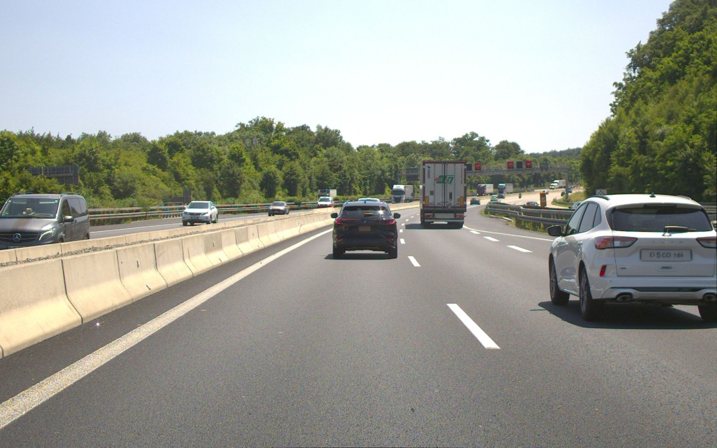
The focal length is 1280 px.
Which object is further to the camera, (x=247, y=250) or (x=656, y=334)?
(x=247, y=250)

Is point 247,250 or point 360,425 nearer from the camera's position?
point 360,425

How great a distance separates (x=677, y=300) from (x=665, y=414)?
541 centimetres

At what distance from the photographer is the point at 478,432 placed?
8.43 metres

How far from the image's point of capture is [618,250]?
15.2 metres

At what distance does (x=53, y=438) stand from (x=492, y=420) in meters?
3.10

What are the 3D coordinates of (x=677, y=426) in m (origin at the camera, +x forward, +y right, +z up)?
(8.84, 2.22, -1.42)

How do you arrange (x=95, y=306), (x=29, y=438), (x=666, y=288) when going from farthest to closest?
(x=95, y=306) > (x=666, y=288) > (x=29, y=438)

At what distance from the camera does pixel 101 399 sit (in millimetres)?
9969

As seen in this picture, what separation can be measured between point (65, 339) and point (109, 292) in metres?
3.60

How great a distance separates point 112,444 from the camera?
790 cm

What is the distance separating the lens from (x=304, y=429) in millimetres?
8656

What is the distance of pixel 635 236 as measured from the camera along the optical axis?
1499 cm

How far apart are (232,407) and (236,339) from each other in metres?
4.77

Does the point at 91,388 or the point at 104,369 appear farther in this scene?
the point at 104,369

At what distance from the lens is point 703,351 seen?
13.6m

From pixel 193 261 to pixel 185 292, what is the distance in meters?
4.36

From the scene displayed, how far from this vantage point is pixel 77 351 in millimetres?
13000

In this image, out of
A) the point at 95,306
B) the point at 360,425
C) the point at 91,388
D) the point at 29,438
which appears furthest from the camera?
the point at 95,306

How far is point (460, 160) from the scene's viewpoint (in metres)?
74.4

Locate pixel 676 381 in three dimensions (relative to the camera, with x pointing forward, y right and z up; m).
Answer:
(10.92, 2.73, -1.38)

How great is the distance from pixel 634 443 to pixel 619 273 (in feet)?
23.5

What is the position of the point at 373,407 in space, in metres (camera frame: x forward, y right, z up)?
(9.63, 0.13, -1.40)
